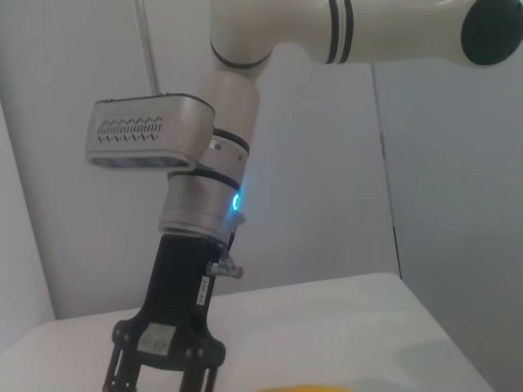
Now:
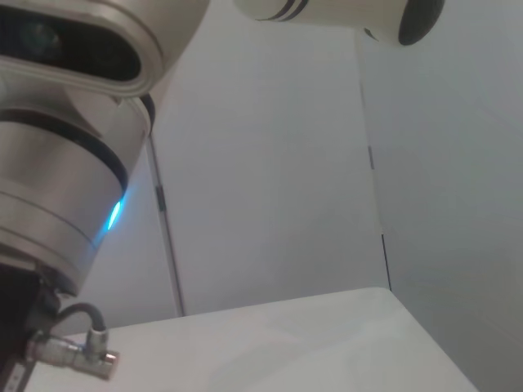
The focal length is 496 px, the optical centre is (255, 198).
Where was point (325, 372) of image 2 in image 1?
[330, 353]
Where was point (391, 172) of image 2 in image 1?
[402, 160]
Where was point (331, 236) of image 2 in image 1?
[341, 223]
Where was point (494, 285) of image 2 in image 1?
[501, 271]
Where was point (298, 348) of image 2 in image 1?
[305, 330]
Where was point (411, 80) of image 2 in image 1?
[422, 67]
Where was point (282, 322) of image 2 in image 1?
[290, 305]
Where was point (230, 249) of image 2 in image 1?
[242, 235]
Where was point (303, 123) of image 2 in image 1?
[314, 111]
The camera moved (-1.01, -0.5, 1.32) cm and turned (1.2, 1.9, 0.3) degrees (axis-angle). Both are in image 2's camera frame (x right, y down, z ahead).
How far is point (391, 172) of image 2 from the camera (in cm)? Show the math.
In image 1: (402, 160)
Lens distortion: small
Corrected for the turn = (402, 160) rotated by (-1.2, -1.9, -0.3) degrees = (384, 170)
Shift in x = 384 − 391 = -7 px, too small to triangulate
Depth ≈ 84.4 cm
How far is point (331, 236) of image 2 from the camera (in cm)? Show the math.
In image 1: (341, 223)
Lens distortion: small
Corrected for the turn = (341, 223) rotated by (-1.2, -1.9, -0.3) degrees = (324, 233)
Shift in x = 324 − 331 = -7 px, too small to triangulate
Depth ≈ 87.4 cm
